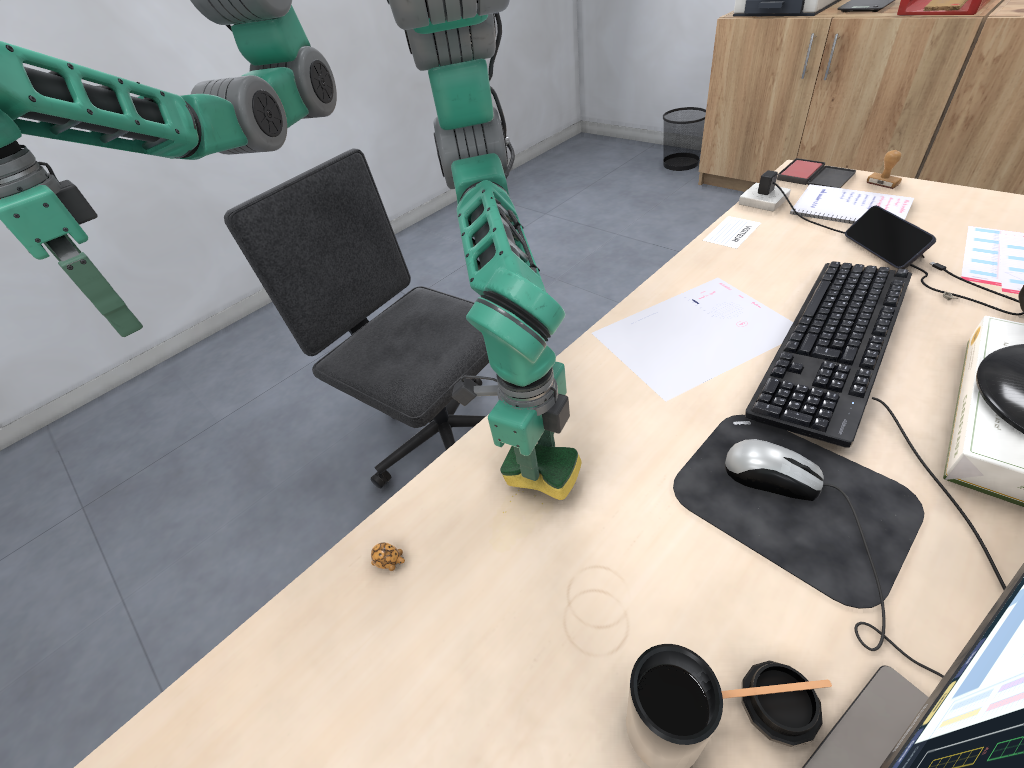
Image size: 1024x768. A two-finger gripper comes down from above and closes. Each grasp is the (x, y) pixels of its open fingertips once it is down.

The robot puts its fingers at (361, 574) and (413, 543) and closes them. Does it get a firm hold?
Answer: Yes

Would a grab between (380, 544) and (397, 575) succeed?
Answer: Yes

